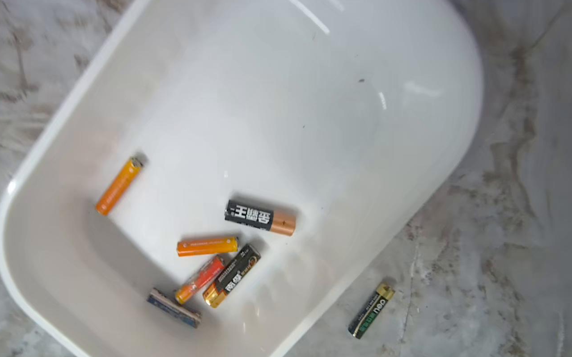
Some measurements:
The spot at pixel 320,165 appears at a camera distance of 22.1 centimeters.
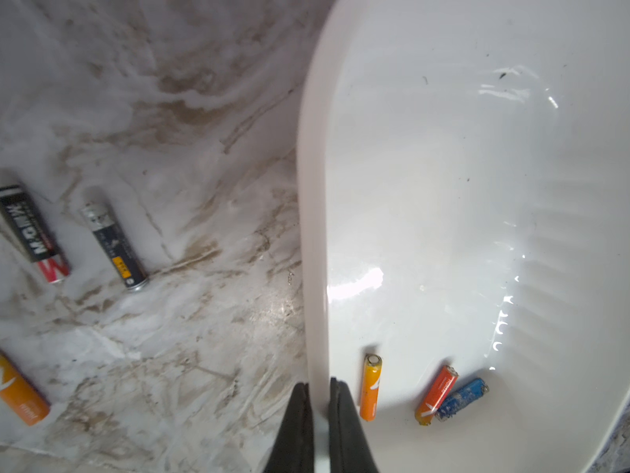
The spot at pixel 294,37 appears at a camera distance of 11.7 centimeters.
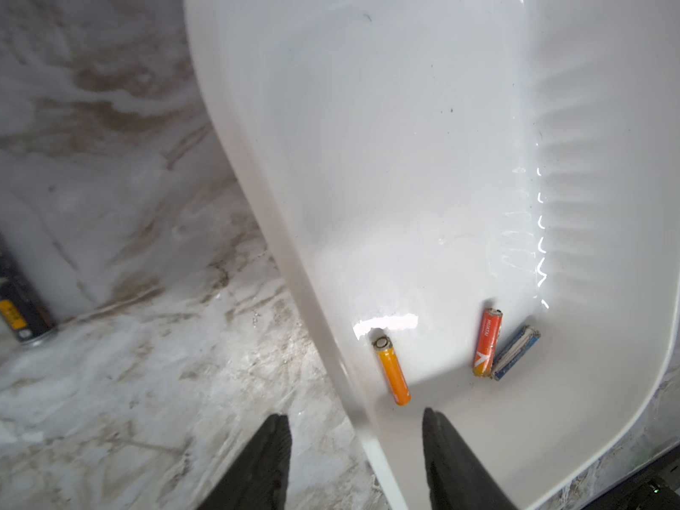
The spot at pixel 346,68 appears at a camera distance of 12.2 centimeters.
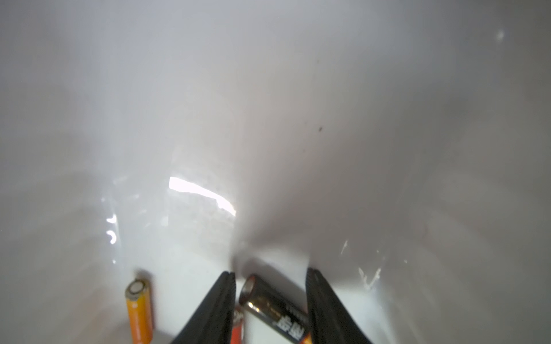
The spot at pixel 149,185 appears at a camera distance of 8.3 centimeters.
